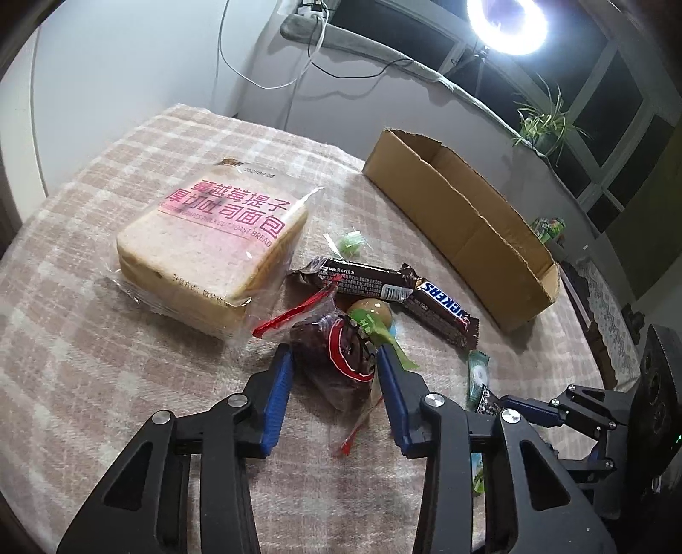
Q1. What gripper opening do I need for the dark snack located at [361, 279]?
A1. 0.018 meters

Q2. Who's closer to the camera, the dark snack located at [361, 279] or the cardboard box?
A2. the dark snack

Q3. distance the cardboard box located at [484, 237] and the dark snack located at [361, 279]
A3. 0.139 meters

